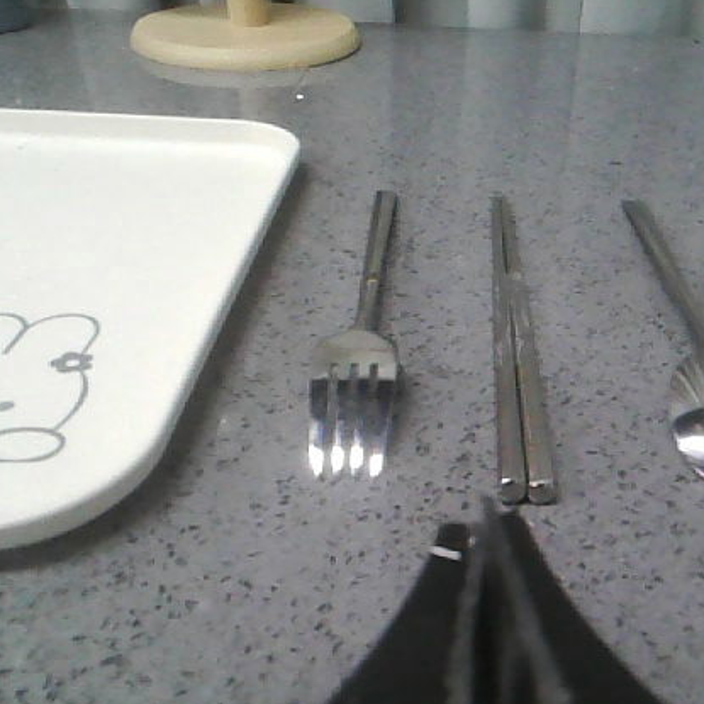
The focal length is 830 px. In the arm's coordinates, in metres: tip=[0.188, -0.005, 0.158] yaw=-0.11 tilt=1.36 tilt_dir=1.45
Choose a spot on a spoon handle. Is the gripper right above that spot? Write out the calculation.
Spoon handle: at (642, 221)
Going straight down, the gripper lands: below the picture
Offset right in the picture ≈ 0.069 m
Offset up in the picture ≈ 0.240 m
Picture right, in the arm's axes = (cos(yaw), sin(yaw)) = (cos(-0.11), sin(-0.11)) = (0.994, -0.110)
Picture up, in the arm's axes = (-sin(yaw), cos(yaw)) = (0.110, 0.994)
Move = offset right · picture right + offset up · picture up = 0.069 · (0.994, -0.110) + 0.240 · (0.110, 0.994) = (0.095, 0.231) m
Goal = tip + move = (0.188, -0.005) + (0.095, 0.231) = (0.283, 0.226) m
Distance to move = √(0.095² + 0.231²) = 0.250 m
Lined up (within 0.02 m)? 0.250 ≥ 0.02, so no
